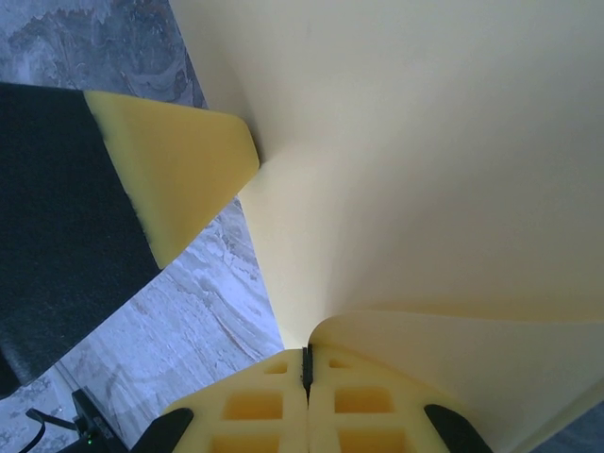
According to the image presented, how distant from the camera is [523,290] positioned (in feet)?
0.204

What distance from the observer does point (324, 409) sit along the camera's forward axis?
63mm

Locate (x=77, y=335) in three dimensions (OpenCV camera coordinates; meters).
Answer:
(-0.039, 0.019, 0.063)

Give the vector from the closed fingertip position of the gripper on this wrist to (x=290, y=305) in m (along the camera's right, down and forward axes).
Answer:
(-0.005, -0.012, 0.015)

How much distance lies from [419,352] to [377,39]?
0.211ft

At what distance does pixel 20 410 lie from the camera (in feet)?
1.847

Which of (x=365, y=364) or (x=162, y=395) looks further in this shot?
(x=162, y=395)

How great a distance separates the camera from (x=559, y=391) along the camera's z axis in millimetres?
62

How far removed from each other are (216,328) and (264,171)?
75mm

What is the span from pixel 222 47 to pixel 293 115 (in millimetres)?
32

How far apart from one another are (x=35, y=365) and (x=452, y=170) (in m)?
0.079

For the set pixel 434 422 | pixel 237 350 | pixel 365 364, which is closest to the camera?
pixel 434 422

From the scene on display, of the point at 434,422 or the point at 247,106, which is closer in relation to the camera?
the point at 434,422

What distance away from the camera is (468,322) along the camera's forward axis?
7.0cm

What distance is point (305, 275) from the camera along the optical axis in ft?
0.328

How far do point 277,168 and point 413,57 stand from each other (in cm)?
4.4

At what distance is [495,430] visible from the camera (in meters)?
0.071

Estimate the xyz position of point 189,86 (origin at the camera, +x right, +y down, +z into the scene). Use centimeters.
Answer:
(-3.6, -4.4, 11.5)

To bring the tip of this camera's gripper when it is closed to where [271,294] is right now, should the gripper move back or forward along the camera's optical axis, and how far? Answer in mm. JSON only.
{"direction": "forward", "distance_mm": 20}

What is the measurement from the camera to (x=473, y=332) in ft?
0.229

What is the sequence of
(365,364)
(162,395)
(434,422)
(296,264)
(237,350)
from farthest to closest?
(162,395), (237,350), (296,264), (365,364), (434,422)

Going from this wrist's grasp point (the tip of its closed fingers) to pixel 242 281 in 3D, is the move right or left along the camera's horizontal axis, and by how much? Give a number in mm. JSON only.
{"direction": "left", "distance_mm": 21}

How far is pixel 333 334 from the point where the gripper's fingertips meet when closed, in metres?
0.011

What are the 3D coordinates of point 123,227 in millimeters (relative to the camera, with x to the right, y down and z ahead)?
(-32, 0, 65)

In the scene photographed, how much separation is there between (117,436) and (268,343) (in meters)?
0.332

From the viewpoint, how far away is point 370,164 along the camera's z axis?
0.077 meters

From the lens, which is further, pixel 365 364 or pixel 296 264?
pixel 296 264
